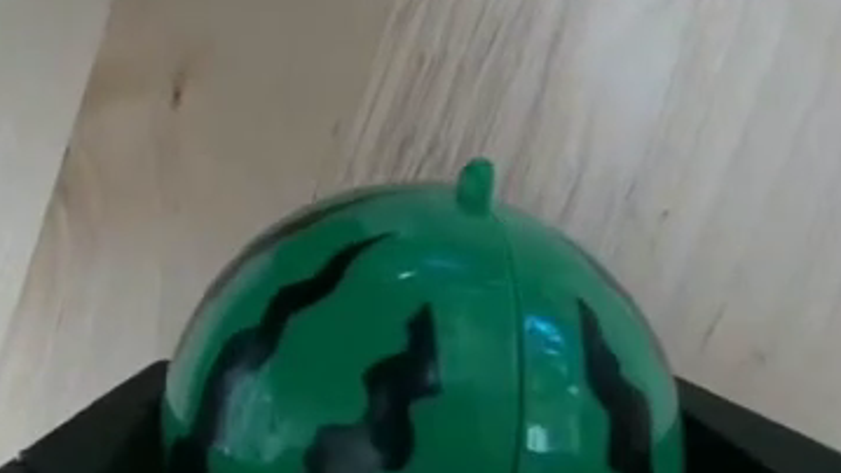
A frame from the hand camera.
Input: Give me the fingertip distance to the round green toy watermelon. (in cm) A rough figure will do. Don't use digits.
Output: four centimetres
